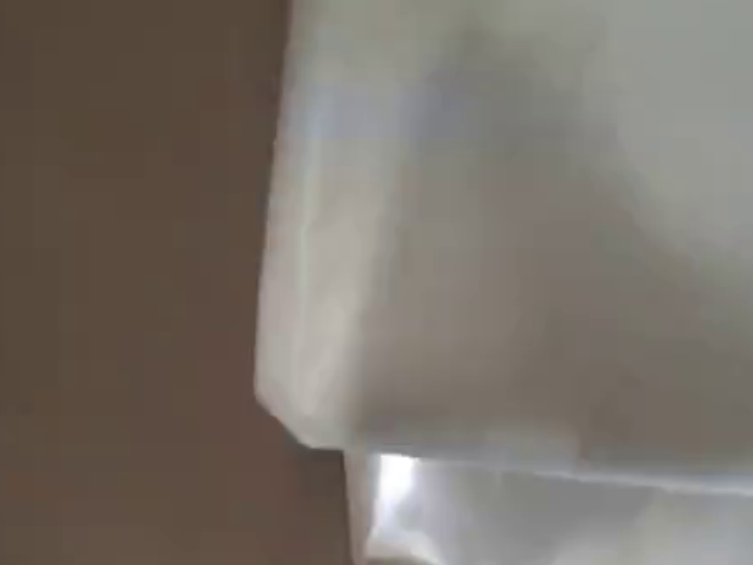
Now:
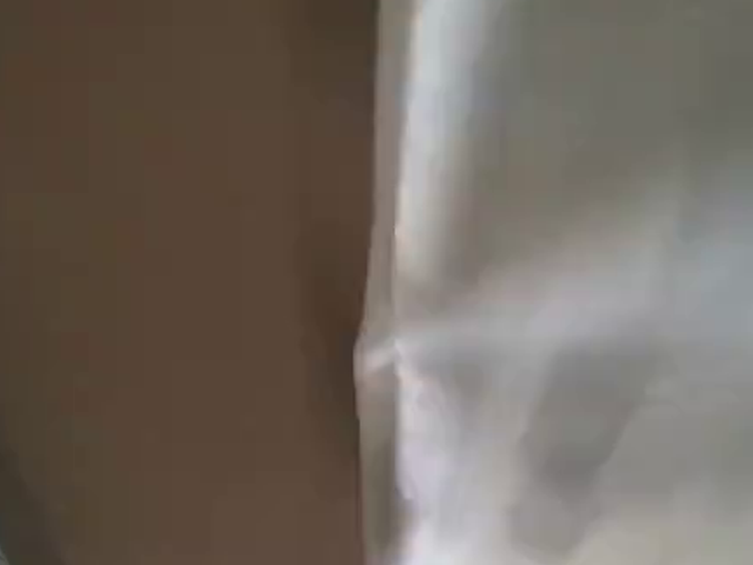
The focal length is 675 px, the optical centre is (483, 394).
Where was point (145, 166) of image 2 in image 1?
[107, 355]
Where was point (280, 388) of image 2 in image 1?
[211, 533]
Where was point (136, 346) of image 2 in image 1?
[81, 492]
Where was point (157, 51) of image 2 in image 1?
[127, 277]
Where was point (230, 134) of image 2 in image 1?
[182, 339]
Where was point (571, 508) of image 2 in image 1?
out of view
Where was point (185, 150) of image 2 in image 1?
[143, 347]
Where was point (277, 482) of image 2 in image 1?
out of view
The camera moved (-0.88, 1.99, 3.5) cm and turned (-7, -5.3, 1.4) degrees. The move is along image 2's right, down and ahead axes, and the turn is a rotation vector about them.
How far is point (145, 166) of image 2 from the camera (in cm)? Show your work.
Match in image 1: (107, 355)
Lens distortion: small
Corrected for the turn = (107, 355) rotated by (7, 5.3, -1.4) degrees = (179, 283)
Shift in y = 283 - 166 = 117 px
Pixels from centre = 283 - 394 = -111 px
Depth = (focal length * move down - pixels from centre * move ahead) / shift = (675 * 1.99 - (-111) * 3.5) / 117 = (1343.25 - (-388.5)) / 117 = 1731.75 / 117 = 14.8 cm
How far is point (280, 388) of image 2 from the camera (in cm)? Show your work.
Match in image 1: (211, 533)
Lens distortion: small
Corrected for the turn = (211, 533) rotated by (7, 5.3, -1.4) degrees = (288, 451)
Shift in y = 451 - 388 = 63 px
Pixels from centre = 451 - 394 = 57 px
Depth = (focal length * move down - pixels from centre * move ahead) / shift = (675 * 1.99 - 57 * 3.5) / 63 = (1343.25 - 199.5) / 63 = 1143.75 / 63 = 18.2 cm
